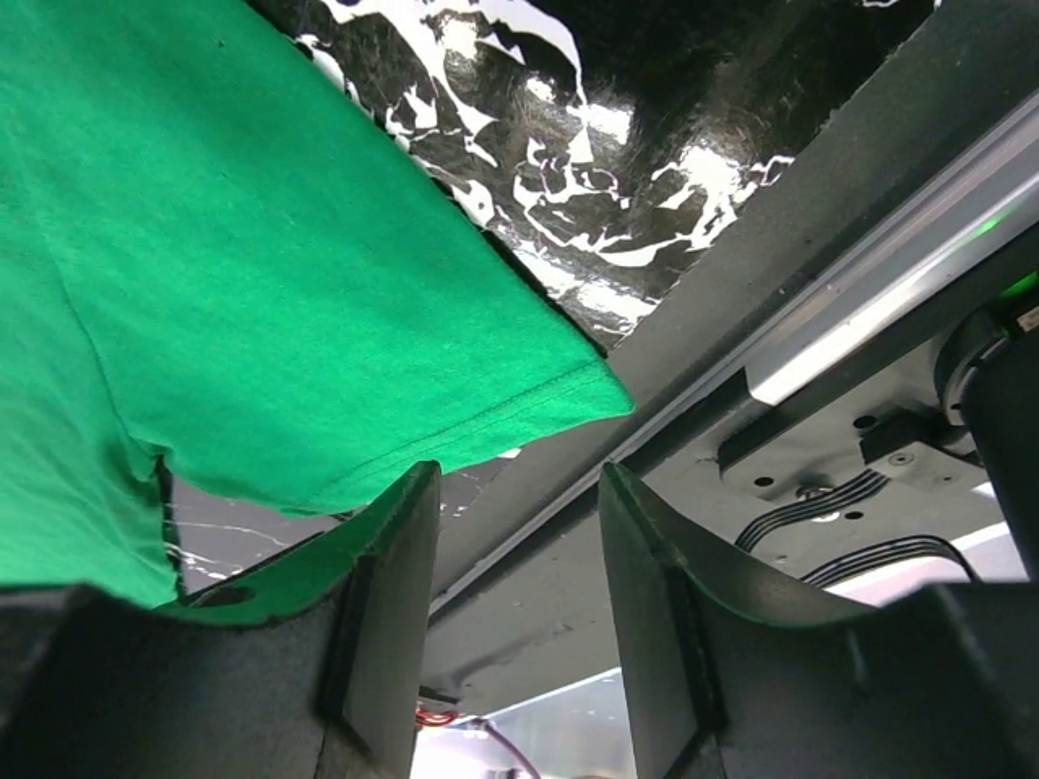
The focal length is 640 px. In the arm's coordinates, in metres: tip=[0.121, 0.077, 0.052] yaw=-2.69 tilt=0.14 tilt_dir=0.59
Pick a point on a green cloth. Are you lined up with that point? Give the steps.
Green cloth: at (247, 299)
Going straight down, the gripper lands at: (542, 339)
Gap right in the picture ≈ -0.083 m
Gap up in the picture ≈ 0.008 m
Picture right, in the arm's axes = (cos(yaw), sin(yaw)) = (cos(-2.69), sin(-2.69)) = (-0.900, -0.436)
Picture up, in the arm's axes = (-sin(yaw), cos(yaw)) = (0.436, -0.900)
Move = gap right × picture right + gap up × picture up = -0.083 × (-0.900, -0.436) + 0.008 × (0.436, -0.900) = (0.078, 0.029) m
Goal = tip + move = (0.121, 0.077) + (0.078, 0.029) = (0.199, 0.106) m
Length of the move = √(0.078² + 0.029²) = 0.083 m
Lined up (within 0.02 m)? 0.083 ≥ 0.02, so no
